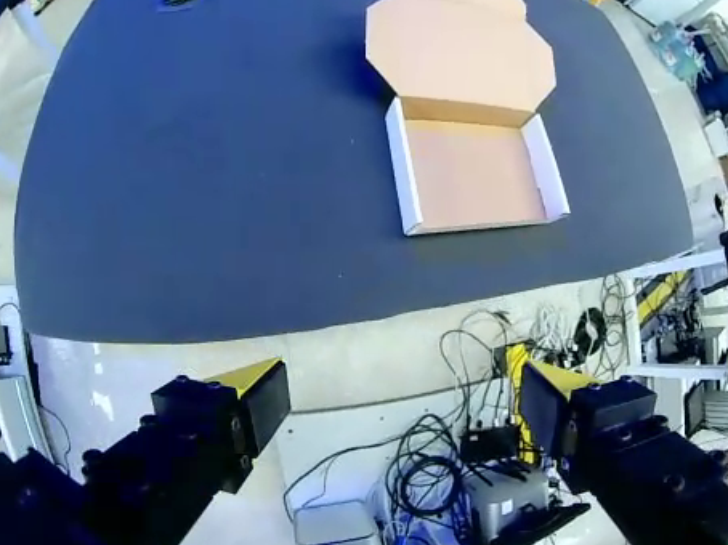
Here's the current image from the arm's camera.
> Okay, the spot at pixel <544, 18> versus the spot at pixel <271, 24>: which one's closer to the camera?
The spot at pixel <271, 24>.
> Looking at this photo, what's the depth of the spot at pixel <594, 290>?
1.293 meters.
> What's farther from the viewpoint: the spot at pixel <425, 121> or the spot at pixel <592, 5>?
The spot at pixel <592, 5>.
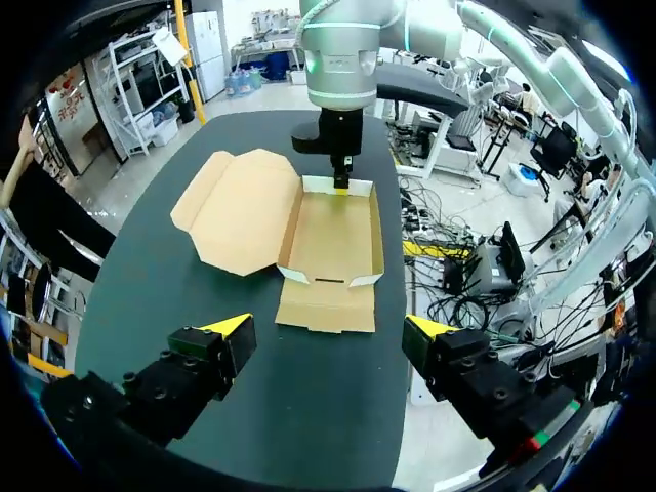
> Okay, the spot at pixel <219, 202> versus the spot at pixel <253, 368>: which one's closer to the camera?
The spot at pixel <253, 368>.
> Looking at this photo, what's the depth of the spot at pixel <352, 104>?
0.235 meters.
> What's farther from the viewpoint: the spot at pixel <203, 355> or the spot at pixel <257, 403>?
The spot at pixel <257, 403>.
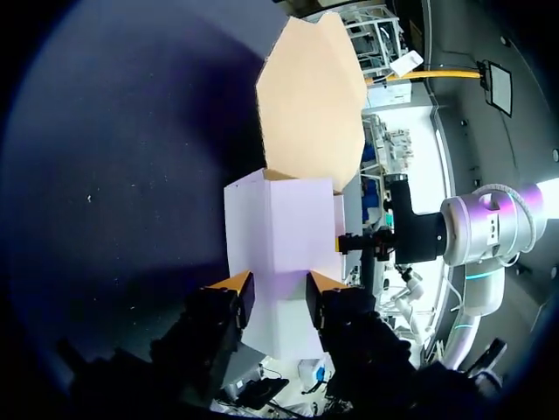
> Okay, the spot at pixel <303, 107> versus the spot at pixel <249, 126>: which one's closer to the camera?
The spot at pixel <303, 107>.
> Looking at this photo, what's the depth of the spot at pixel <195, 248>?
0.112 meters.
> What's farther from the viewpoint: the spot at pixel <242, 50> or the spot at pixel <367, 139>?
The spot at pixel <367, 139>.
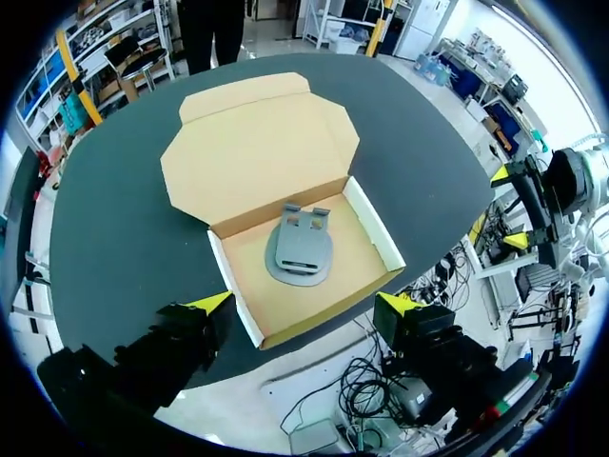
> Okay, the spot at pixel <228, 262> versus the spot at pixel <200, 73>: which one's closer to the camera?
The spot at pixel <228, 262>.
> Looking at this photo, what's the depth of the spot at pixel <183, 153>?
0.205 meters.
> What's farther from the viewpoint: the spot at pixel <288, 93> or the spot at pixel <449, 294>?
The spot at pixel <449, 294>.
